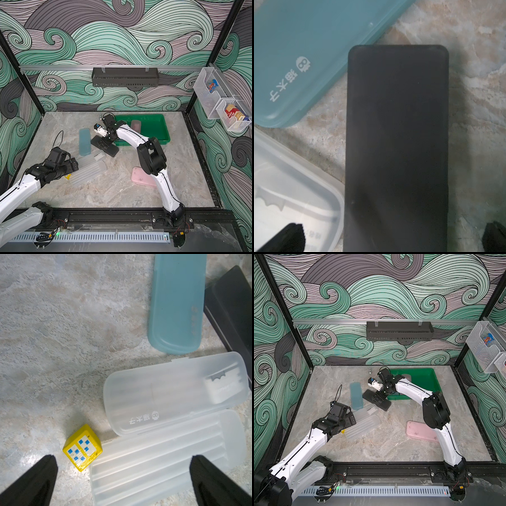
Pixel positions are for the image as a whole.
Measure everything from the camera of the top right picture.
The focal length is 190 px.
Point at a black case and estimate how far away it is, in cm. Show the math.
Location: (396, 133)
Endpoints: (345, 169), (447, 171)
Apparent size = √((447 − 345)² + (171 − 169)²) = 102 px
True size ≈ 6.5 cm
Depth = focal length × true size / apparent size = 190 × 6.5 / 102 = 12.1 cm
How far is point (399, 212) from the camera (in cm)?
12.1
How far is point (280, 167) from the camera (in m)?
0.141
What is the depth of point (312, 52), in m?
0.143
